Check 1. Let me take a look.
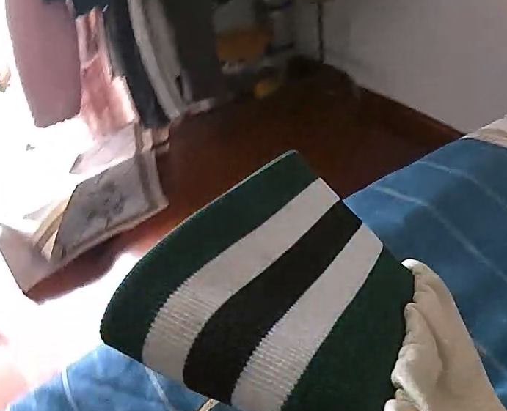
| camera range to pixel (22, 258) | 1169mm. |
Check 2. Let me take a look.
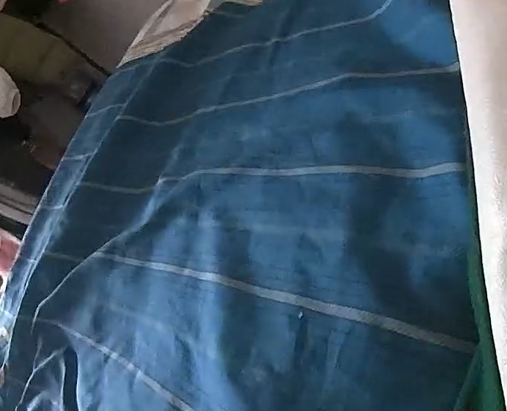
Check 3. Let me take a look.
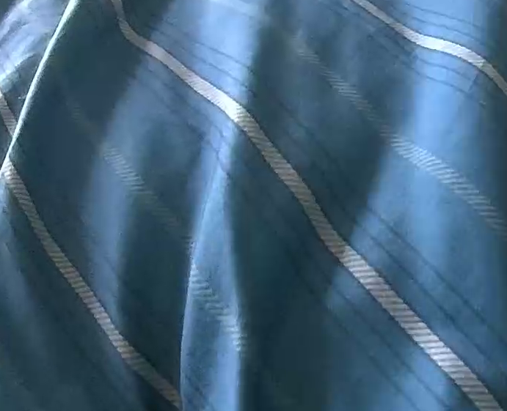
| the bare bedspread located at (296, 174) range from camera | 114mm. |
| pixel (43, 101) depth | 151mm. |
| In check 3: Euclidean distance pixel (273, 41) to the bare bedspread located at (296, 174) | 51mm. |
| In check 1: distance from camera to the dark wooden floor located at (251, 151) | 1360mm. |
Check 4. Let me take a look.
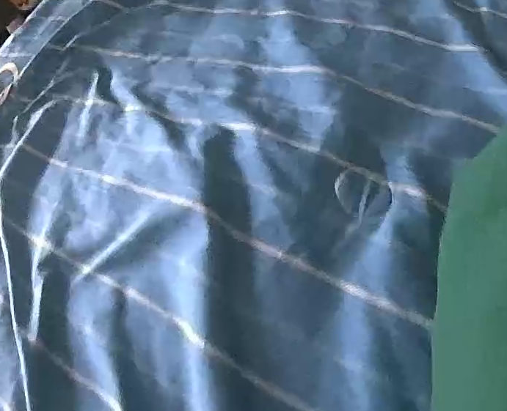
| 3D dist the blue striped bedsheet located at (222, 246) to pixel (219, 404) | 92mm. |
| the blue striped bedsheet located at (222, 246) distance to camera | 271mm. |
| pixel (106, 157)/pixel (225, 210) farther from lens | Pixel (106, 157). |
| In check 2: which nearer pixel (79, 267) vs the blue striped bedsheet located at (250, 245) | The blue striped bedsheet located at (250, 245). |
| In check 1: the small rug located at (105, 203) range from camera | 1198mm. |
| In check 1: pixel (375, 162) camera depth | 1203mm. |
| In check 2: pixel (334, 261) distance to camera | 185mm. |
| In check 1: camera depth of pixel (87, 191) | 1176mm. |
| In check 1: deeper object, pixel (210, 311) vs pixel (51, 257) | Pixel (51, 257). |
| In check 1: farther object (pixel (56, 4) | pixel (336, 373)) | Pixel (56, 4). |
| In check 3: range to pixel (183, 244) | 118mm. |
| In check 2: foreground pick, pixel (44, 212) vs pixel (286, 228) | Pixel (286, 228). |
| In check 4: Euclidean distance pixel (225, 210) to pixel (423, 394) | 161mm. |
